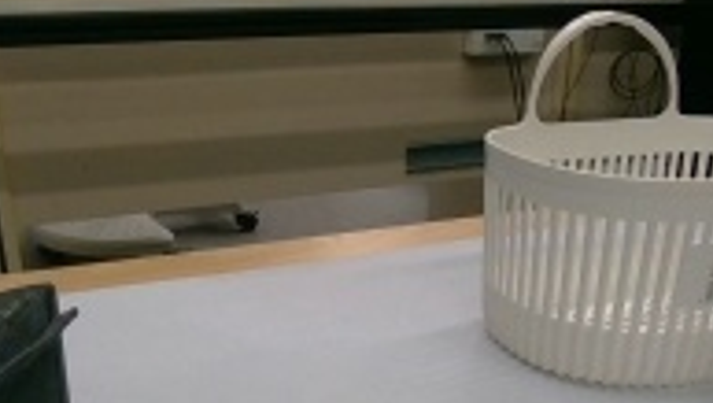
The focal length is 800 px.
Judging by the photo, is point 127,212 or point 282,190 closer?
point 127,212

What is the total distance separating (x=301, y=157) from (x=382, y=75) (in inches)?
9.00

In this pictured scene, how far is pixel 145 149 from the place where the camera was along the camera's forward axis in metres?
1.488

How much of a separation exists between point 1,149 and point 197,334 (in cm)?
111.7

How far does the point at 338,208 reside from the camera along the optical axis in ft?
7.044

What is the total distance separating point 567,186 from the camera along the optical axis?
33.7 cm

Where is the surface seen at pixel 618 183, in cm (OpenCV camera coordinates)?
(10.6, -0.7, 32.6)

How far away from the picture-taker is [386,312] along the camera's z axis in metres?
0.435

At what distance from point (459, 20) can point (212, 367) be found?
1.032 meters

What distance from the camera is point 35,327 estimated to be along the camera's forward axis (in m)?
0.083

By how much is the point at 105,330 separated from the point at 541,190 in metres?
0.230

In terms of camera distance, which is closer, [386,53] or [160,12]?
[160,12]

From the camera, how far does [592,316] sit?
34.9 cm

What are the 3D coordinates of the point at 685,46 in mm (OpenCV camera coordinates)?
(637, -298, 1584)

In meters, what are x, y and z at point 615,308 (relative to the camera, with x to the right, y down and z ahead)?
(0.112, 0.047, 0.345)

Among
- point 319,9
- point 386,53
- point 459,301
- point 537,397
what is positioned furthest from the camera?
point 386,53

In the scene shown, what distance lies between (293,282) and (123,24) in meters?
0.749

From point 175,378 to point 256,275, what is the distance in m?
0.130

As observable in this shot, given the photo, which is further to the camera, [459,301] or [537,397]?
[459,301]

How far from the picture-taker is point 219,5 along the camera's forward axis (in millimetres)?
1430

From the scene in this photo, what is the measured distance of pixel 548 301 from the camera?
0.360m

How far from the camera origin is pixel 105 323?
0.417 meters

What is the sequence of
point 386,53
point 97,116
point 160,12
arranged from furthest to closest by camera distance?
point 386,53 > point 97,116 > point 160,12
